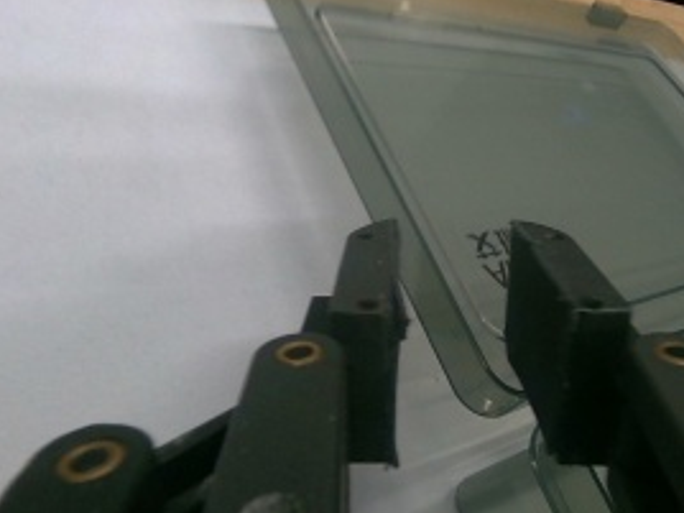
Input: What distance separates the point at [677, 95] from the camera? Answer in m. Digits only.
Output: 0.273
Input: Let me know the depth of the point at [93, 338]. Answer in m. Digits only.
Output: 0.107
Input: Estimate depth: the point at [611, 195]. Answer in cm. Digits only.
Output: 19.4
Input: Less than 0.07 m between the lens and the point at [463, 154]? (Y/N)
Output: N
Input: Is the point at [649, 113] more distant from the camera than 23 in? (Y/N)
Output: N
